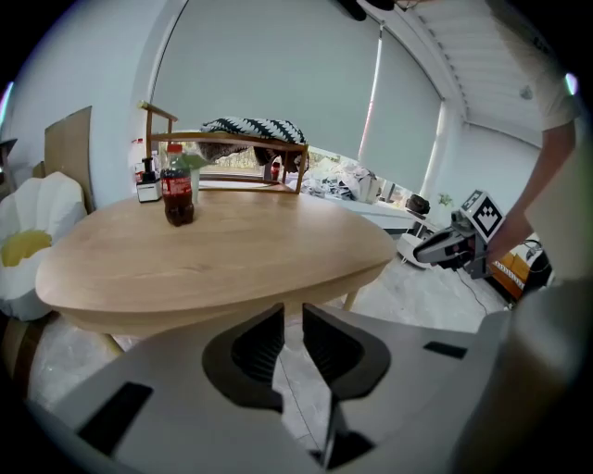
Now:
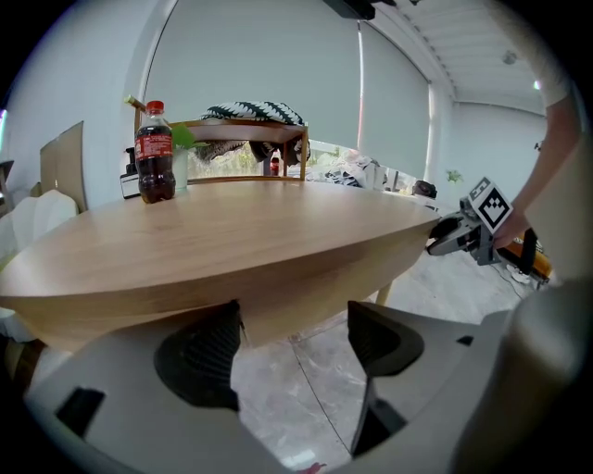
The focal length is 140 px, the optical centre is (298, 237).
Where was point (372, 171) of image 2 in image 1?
[367, 184]
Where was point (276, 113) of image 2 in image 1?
[280, 133]
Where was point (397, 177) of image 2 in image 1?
[393, 188]
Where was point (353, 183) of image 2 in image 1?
[347, 193]
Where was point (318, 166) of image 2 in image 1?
[317, 170]
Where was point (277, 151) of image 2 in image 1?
[279, 157]
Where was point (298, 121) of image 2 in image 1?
[300, 140]
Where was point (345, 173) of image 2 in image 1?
[341, 182]
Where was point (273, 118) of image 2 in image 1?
[277, 138]
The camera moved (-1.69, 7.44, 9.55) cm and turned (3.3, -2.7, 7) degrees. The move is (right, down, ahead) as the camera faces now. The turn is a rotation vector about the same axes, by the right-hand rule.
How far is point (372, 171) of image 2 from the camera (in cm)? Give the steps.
Same point in image 1: (367, 184)
Lens distortion: too large to triangulate
Depth by eye ~ 108.9 cm
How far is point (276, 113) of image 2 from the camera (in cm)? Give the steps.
Same point in image 1: (280, 133)
Lens distortion: too large to triangulate
Depth by eye ~ 39.8 cm
